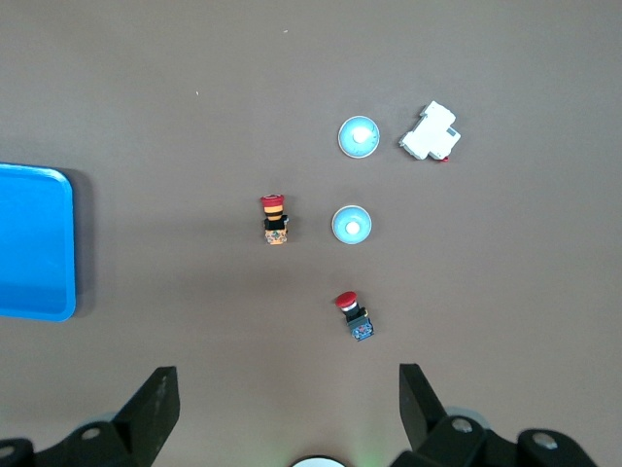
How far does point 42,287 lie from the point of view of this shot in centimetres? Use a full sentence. Along the camera's viewing axis, point 42,287 is 66.8 centimetres out.
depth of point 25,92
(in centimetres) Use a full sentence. Point 25,92 sits 60.6 centimetres from the camera.
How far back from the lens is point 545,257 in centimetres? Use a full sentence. From where the picture was taken, point 545,257 is about 62.0 centimetres away.
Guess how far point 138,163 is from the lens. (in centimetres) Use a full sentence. Point 138,163 is at a depth of 62.1 centimetres.
